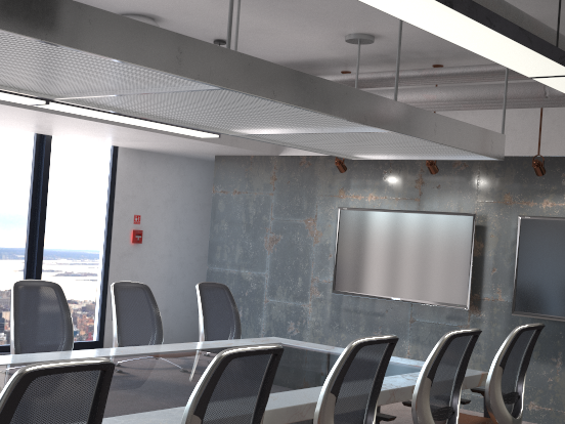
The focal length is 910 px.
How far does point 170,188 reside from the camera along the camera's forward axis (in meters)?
12.0

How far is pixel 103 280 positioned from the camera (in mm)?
11133

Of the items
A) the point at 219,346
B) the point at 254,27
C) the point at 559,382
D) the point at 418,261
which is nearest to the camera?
the point at 219,346

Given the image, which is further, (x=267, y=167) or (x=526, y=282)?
(x=267, y=167)

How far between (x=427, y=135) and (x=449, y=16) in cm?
268

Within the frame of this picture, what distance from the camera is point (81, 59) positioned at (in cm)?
399

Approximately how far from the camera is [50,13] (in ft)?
11.6

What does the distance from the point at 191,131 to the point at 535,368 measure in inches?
156

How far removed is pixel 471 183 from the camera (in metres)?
9.31

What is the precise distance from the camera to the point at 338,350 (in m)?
6.99

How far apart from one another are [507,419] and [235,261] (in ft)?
18.6

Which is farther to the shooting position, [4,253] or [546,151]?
[4,253]

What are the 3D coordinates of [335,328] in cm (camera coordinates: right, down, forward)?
(58, 130, 1017)

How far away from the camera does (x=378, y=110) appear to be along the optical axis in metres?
5.55

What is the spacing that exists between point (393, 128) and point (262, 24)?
234cm

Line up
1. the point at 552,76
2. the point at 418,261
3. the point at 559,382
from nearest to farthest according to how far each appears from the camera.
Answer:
the point at 552,76 → the point at 559,382 → the point at 418,261

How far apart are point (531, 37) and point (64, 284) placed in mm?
7789

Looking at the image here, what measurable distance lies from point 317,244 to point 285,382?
5.13 m

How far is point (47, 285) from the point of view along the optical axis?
626cm

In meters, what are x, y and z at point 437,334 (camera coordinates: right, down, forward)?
(1.58, 1.25, 9.43)

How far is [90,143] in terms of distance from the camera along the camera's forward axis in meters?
10.9

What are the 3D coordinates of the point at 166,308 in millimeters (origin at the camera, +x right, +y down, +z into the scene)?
(-1551, 1291, 12027)

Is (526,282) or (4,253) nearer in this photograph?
(526,282)
